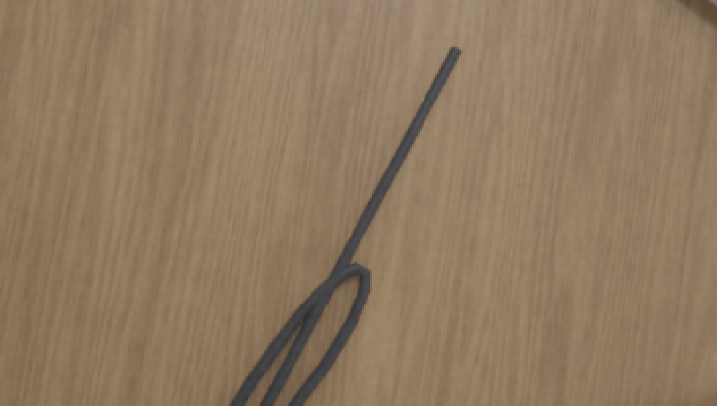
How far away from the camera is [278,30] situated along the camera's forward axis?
0.243 meters

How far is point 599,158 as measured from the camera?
10.14 inches

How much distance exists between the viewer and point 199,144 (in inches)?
9.31

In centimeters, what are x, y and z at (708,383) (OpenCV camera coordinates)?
(12.5, 6.5, 25.8)

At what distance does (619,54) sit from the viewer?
0.261m

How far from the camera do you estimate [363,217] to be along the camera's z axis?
9.43 inches

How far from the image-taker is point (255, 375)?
230mm

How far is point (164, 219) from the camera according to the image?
233mm

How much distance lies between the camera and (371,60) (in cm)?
24.7

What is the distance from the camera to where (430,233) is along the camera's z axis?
0.246 meters
